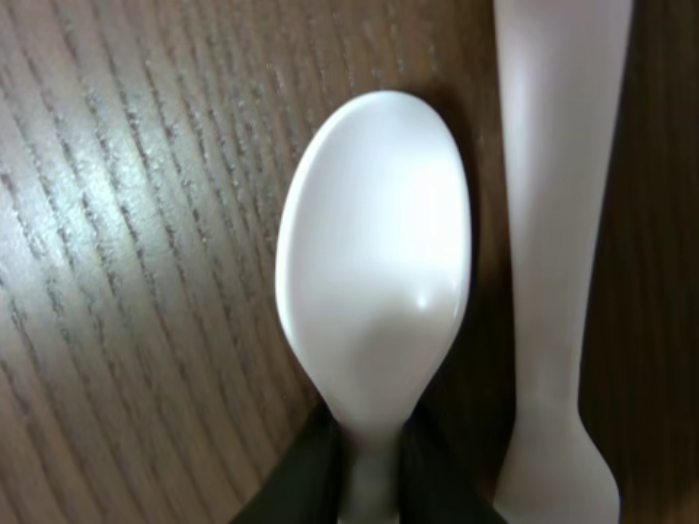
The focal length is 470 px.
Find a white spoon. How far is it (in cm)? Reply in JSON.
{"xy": [373, 271], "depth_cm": 8.1}
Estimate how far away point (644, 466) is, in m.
0.103
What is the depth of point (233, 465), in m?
0.098
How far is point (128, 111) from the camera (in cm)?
7.8
